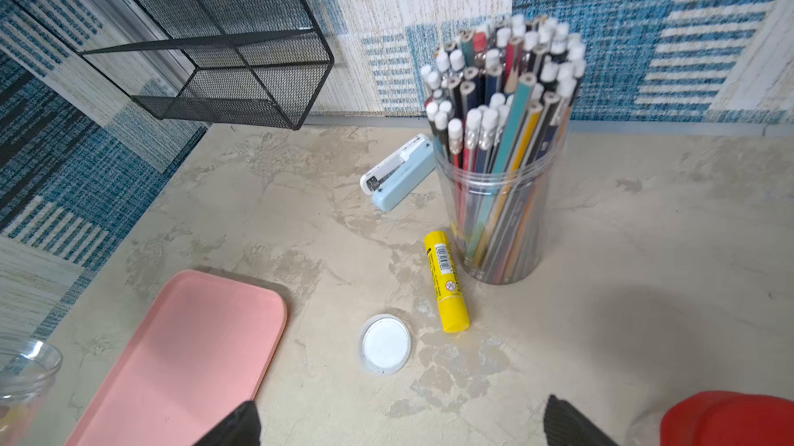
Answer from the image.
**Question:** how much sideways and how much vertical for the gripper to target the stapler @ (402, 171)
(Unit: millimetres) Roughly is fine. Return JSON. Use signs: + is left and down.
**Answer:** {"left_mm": 6, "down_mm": -12}

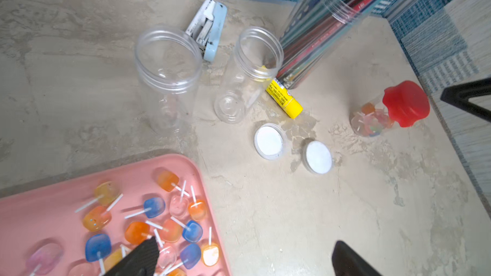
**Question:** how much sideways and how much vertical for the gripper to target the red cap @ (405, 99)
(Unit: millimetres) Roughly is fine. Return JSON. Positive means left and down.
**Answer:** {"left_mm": -255, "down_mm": -20}

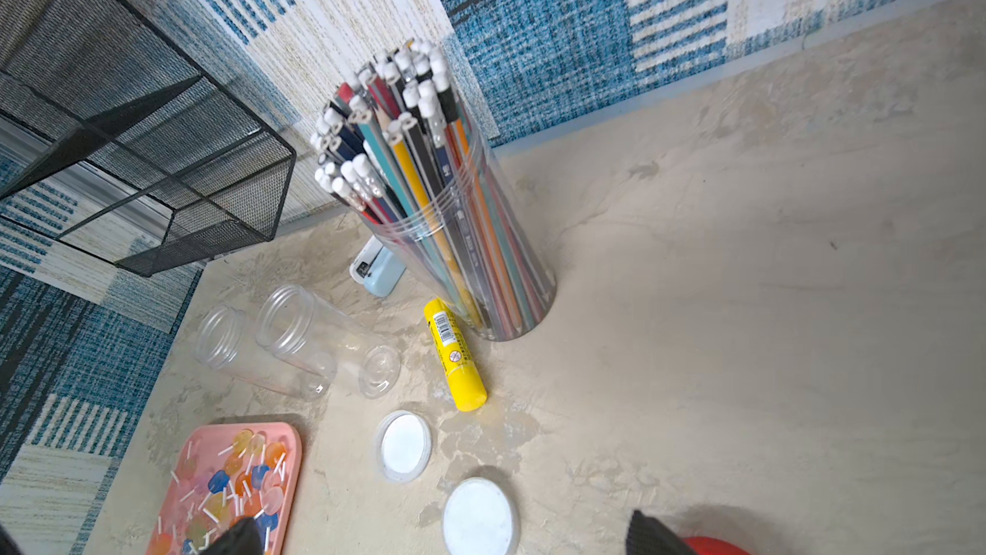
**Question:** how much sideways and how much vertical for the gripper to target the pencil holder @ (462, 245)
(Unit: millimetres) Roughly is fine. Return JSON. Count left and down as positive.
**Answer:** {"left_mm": -8, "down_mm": -29}

